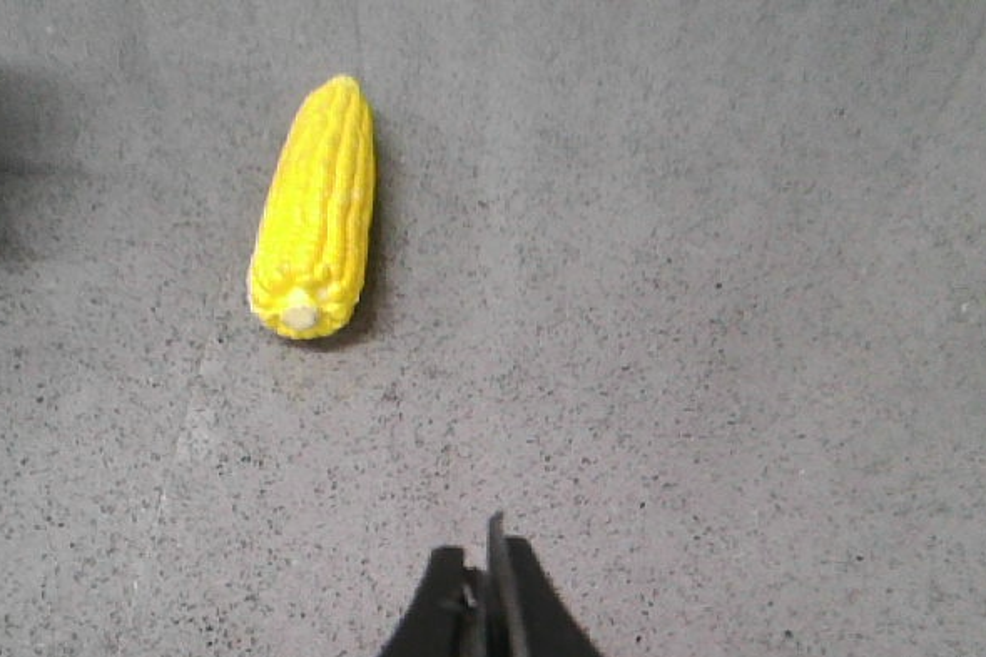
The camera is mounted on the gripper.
**Point to the corn, then give the depth in centimetres.**
(315, 209), 35 centimeters

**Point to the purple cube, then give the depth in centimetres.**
I can't find the purple cube in this picture.

